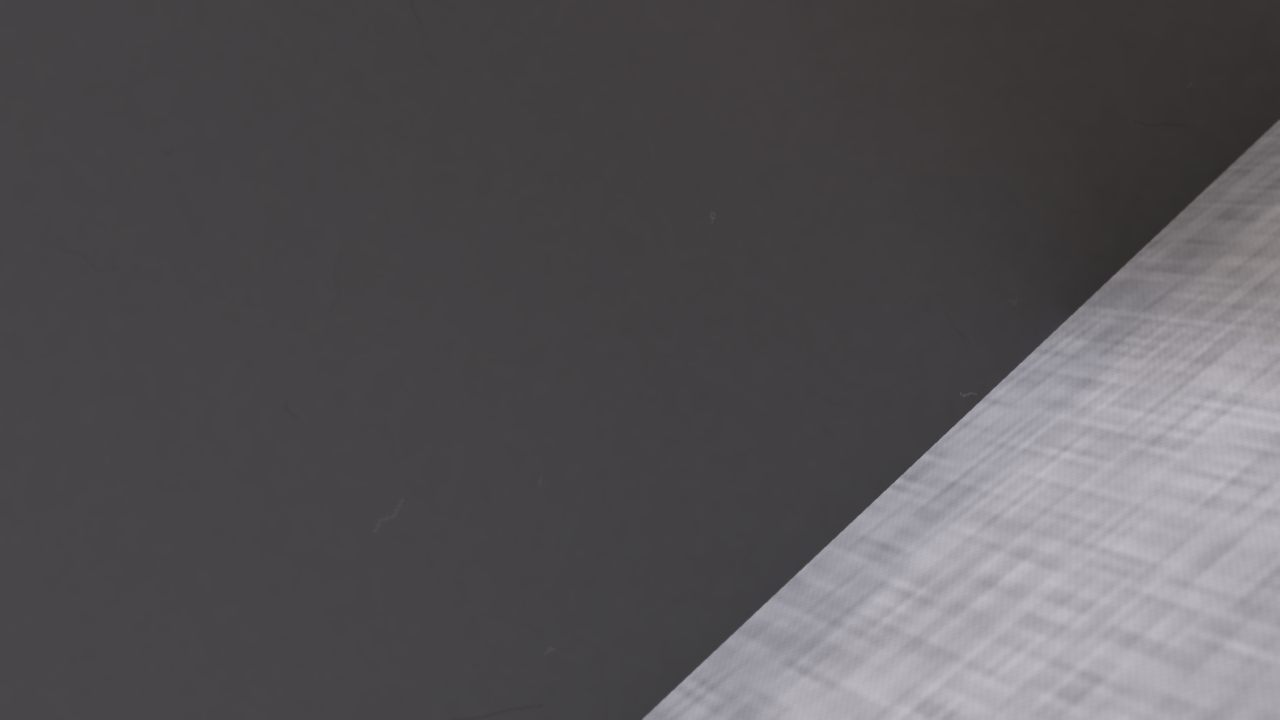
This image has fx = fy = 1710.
**Please tell me the depth of the spot at pixel (x=429, y=41) as seen from the camera.
Options: 3.5 inches | 7.4 inches | 1.7 inches**
7.4 inches

**Depth of the spot at pixel (x=217, y=442) from the viewer?
Options: 3.6 inches | 6.9 inches | 0.9 inches | 1.8 inches**
6.9 inches

**From the camera, how far is the spot at pixel (x=534, y=171)?
Options: 5.2 inches | 7.7 inches**
7.7 inches

**The spot at pixel (x=858, y=271) or the spot at pixel (x=1140, y=654), which one's closer?
Options: the spot at pixel (x=858, y=271) | the spot at pixel (x=1140, y=654)**
the spot at pixel (x=1140, y=654)

**Let me know the depth of the spot at pixel (x=873, y=548).
Options: 39.0 inches | 8.5 inches | 83.3 inches | 18.3 inches**
8.5 inches

